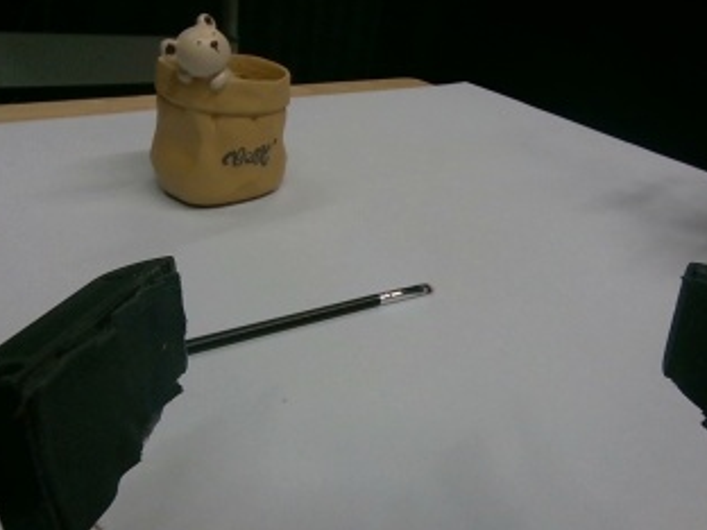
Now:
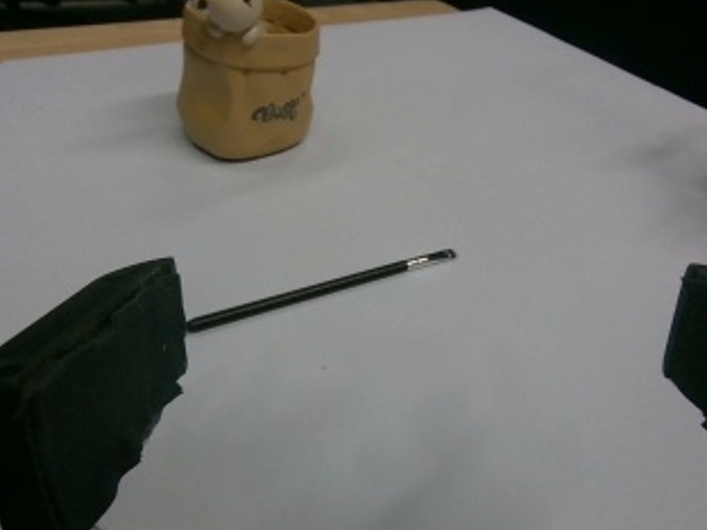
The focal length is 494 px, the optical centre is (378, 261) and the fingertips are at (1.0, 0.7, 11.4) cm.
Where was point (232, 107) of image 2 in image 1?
[201, 151]
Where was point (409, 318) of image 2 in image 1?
[381, 349]
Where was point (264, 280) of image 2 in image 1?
[231, 315]
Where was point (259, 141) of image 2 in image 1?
[230, 186]
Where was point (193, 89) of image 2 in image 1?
[164, 137]
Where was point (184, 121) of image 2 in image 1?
[157, 171]
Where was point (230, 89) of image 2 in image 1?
[199, 133]
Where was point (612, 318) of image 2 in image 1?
[600, 345]
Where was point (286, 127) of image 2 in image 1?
[258, 173]
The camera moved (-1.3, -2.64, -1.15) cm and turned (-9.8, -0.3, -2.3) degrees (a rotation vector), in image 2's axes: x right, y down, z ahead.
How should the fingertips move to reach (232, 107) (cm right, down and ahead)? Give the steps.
Same point in image 1: (201, 151)
Lens distortion: small
With the camera's turn undone = (201, 151) rotated by (9.8, 0.3, 2.3) degrees = (201, 51)
Shift in y = 51 − 107 = -56 px
Pixels from centre = 51 − 261 = -210 px
Depth = (focal length × move down − pixels from centre × move ahead) / shift = (494 × (-2.64) − (-210) × (-1.15)) / (-56) = (-1304.16 − 241.5) / (-56) = -1545.66 / (-56) = 27.6 cm
Right of the camera = (x − centre x) × depth / focal length = (232 − 378) × 27.6 / 494 = -8.2 cm
Down from the camera = (y − centre y) × depth / focal length = (107 − 261) × 27.6 / 494 = -8.6 cm
Offset = (right, down, depth) − fingertips = (-8.2, -8.6, 27.6) − (1.0, 0.7, 11.4) = (-9.2, -9.3, 16.2) cm
If I closed now, would that point be between the fingertips? no
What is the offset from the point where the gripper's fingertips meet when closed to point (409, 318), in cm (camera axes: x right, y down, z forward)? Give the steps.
Same point in image 1: (381, 349)
Lens distortion: small
With the camera's turn undone = (381, 349) rotated by (9.8, 0.3, 2.3) degrees = (382, 264)
Shift in y = 264 − 318 = -54 px
Pixels from centre = 264 − 261 = 3 px
Depth = (focal length × move down − pixels from centre × move ahead) / shift = (494 × (-2.64) − 3 × (-1.15)) / (-54) = (-1304.16 − (-3.45)) / (-54) = -1300.71 / (-54) = 24.1 cm
Right of the camera = (x − centre x) × depth / focal length = (409 − 378) × 24.1 / 494 = 1.5 cm
Down from the camera = (y − centre y) × depth / focal length = (318 − 261) × 24.1 / 494 = 2.8 cm
Offset = (right, down, depth) − fingertips = (1.5, 2.8, 24.1) − (1.0, 0.7, 11.4) = (0.5, 2.1, 12.7) cm
If I closed now, would that point be between the fingertips? no
